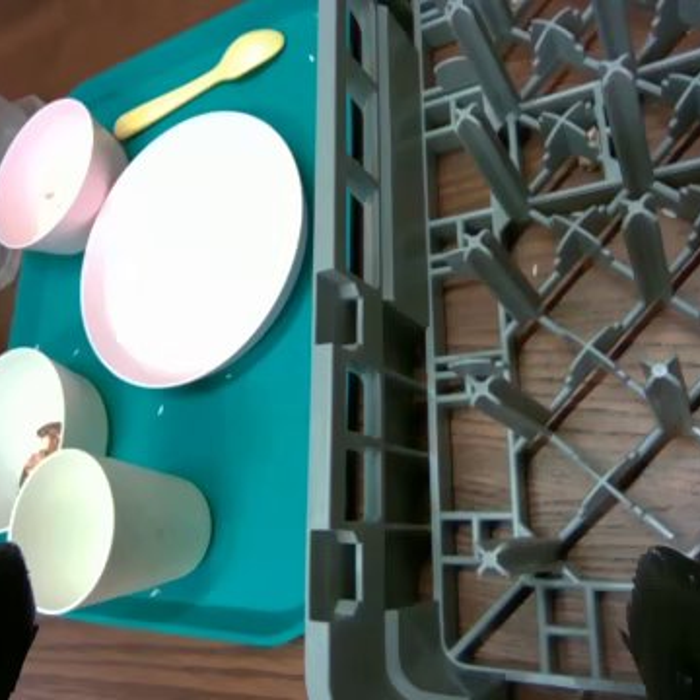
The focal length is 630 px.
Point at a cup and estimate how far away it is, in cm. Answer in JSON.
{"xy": [111, 525], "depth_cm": 29.0}
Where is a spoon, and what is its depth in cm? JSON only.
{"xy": [259, 45], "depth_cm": 43.6}
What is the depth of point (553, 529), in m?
0.266
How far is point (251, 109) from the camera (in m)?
0.440
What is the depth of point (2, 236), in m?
0.481
